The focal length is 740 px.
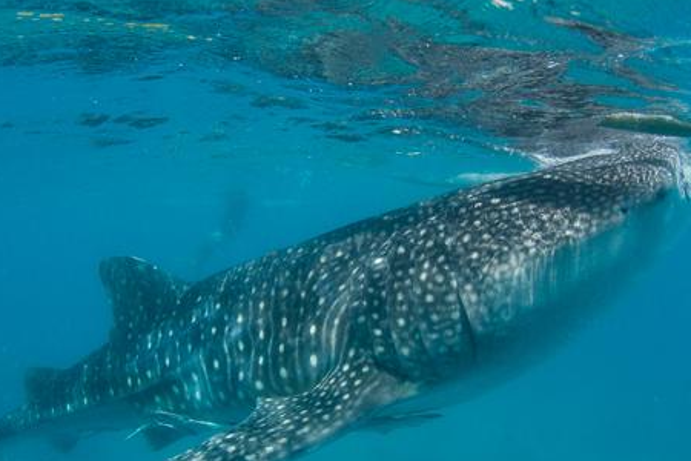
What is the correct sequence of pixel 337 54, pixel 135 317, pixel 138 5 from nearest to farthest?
pixel 135 317 → pixel 138 5 → pixel 337 54

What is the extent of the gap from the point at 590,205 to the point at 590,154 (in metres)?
12.8

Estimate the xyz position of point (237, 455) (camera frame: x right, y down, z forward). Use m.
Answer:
(-0.67, 1.39, 4.47)

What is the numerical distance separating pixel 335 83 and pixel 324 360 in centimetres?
945

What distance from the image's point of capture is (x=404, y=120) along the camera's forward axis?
17.8m

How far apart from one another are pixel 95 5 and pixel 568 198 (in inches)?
295

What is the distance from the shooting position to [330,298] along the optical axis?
19.6 feet

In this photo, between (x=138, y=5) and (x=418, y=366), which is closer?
(x=418, y=366)

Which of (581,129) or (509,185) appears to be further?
(581,129)

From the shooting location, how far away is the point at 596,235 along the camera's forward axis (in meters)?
5.29

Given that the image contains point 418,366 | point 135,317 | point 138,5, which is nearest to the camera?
point 418,366

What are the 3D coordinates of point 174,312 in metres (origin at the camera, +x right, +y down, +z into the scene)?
(-1.75, 0.84, 7.43)

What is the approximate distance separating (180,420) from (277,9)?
592 centimetres

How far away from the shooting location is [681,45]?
34.2ft

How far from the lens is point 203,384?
680 cm

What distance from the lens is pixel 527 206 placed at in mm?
5675

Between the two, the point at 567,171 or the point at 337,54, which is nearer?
the point at 567,171

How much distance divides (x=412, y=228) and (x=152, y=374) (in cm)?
307

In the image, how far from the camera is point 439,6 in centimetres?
974

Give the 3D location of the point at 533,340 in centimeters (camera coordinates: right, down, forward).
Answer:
(138, 81, 549)

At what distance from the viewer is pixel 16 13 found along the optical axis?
10675mm

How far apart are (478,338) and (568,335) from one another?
1.03m

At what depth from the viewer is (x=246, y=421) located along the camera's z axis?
510 centimetres
